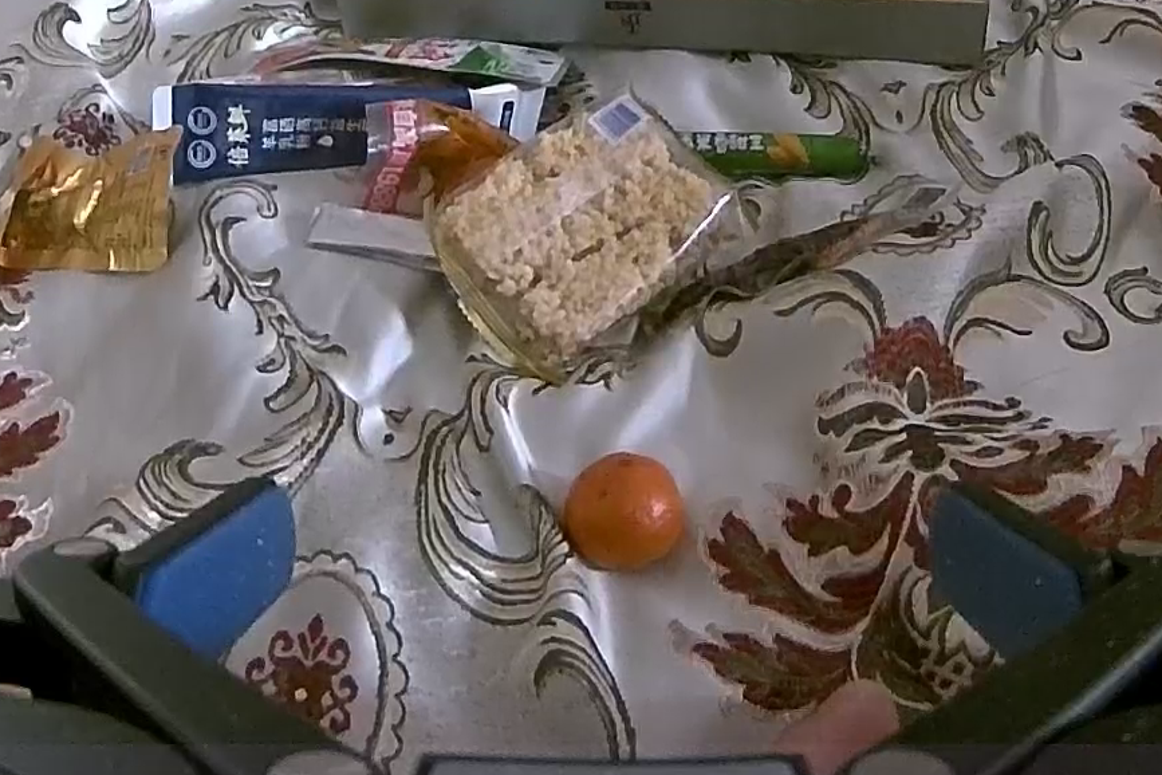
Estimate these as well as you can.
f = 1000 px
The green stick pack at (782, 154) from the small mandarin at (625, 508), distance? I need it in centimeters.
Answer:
about 21.3 cm
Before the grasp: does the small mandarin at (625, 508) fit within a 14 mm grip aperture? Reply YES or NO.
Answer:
NO
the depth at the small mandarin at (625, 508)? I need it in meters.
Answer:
about 0.278 m
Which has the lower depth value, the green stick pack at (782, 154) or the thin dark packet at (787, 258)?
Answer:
the thin dark packet
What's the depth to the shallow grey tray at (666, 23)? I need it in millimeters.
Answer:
about 505 mm
